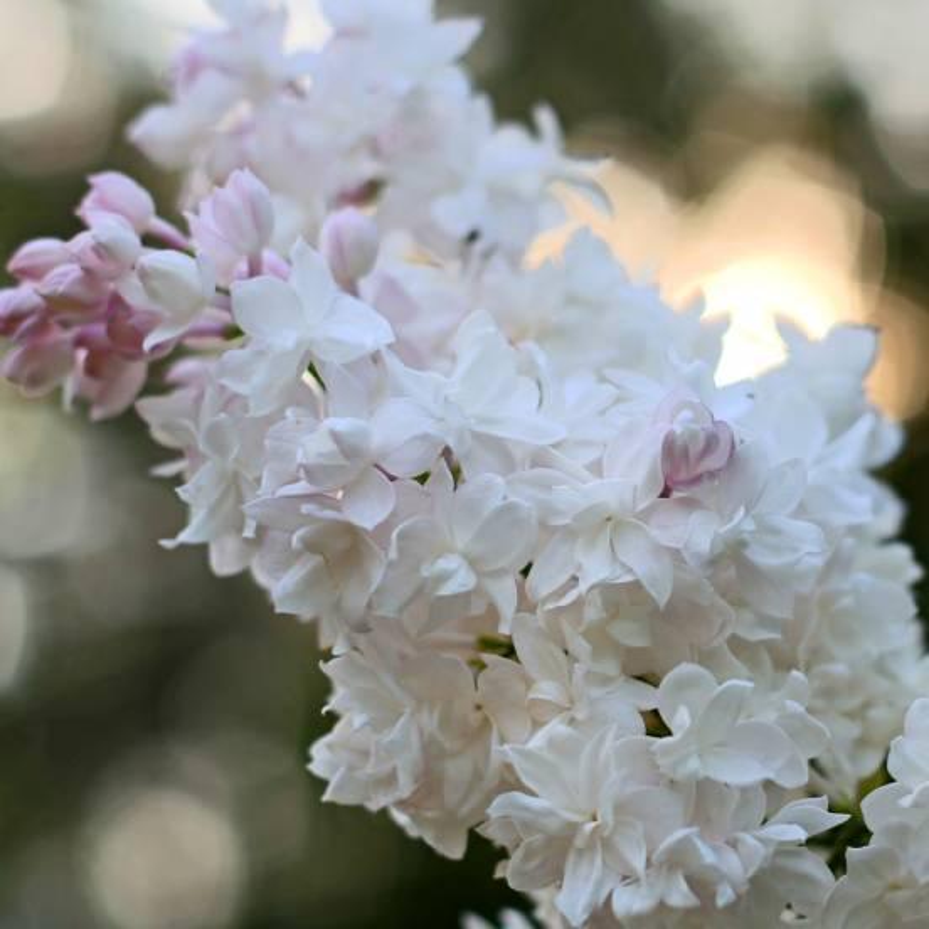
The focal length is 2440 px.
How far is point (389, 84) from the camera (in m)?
0.366
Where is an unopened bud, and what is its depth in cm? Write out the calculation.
Pixel: (349, 246)
Edges: (349, 207), (350, 290)
Size in the image = sqrt((350 - 349)**2 + (290 - 207)**2) = 83 px
Real size ~ 1.1 cm
Depth = focal length * real size / size in the image = 2440 * 1.1 / 83 = 32.3 cm
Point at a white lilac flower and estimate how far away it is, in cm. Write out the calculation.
Pixel: (297, 330)
Edges: (222, 377), (349, 295)
Size in the image = sqrt((349 - 222)**2 + (377 - 295)**2) = 151 px
Real size ~ 1.8 cm
Depth = focal length * real size / size in the image = 2440 * 1.8 / 151 = 29.1 cm
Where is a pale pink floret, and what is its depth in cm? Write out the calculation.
Pixel: (234, 224)
Edges: (219, 278), (249, 172)
Size in the image = sqrt((249 - 219)**2 + (278 - 172)**2) = 110 px
Real size ~ 1.4 cm
Depth = focal length * real size / size in the image = 2440 * 1.4 / 110 = 31.1 cm
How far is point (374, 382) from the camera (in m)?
0.297
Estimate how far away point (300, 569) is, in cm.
29.4
